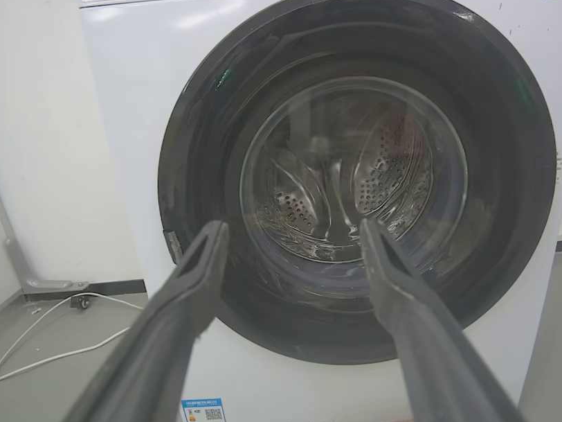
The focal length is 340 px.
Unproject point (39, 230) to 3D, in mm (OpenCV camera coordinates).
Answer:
(-773, 62, 1126)

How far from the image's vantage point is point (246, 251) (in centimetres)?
47.5

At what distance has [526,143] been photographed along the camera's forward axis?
384mm

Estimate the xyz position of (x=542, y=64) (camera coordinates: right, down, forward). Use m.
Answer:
(0.316, -0.177, 0.387)

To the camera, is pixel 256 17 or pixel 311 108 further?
pixel 311 108

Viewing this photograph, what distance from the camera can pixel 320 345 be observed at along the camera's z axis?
49.7 cm

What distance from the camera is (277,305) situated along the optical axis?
48.5cm

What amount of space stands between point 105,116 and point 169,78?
90 millimetres

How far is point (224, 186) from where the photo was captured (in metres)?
0.44

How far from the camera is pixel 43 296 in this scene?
1.20 metres

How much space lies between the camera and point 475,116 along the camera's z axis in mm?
386

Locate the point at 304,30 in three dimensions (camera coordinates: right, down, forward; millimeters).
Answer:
(25, -188, 354)

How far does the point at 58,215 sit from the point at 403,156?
1.08 meters

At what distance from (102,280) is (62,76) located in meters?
0.66

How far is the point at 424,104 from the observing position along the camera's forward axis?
40.4 centimetres

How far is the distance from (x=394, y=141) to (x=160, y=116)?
0.988 ft

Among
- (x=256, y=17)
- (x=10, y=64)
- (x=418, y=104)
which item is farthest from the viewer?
(x=10, y=64)

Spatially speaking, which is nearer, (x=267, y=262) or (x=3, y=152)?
(x=267, y=262)

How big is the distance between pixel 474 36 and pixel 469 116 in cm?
8.8

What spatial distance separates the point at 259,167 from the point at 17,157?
0.95m

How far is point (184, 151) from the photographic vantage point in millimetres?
404

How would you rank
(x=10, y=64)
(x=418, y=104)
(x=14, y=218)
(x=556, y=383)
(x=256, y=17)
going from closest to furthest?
1. (x=256, y=17)
2. (x=418, y=104)
3. (x=556, y=383)
4. (x=10, y=64)
5. (x=14, y=218)

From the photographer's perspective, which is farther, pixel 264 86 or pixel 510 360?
pixel 510 360
